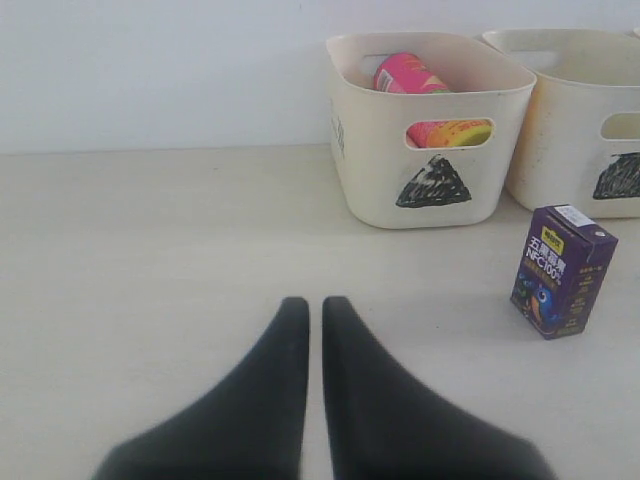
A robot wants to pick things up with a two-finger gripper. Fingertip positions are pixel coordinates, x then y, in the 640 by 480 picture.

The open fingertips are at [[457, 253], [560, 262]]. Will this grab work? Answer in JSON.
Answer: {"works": false, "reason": "finger_hits_object"}

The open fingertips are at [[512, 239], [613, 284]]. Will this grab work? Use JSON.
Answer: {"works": true}

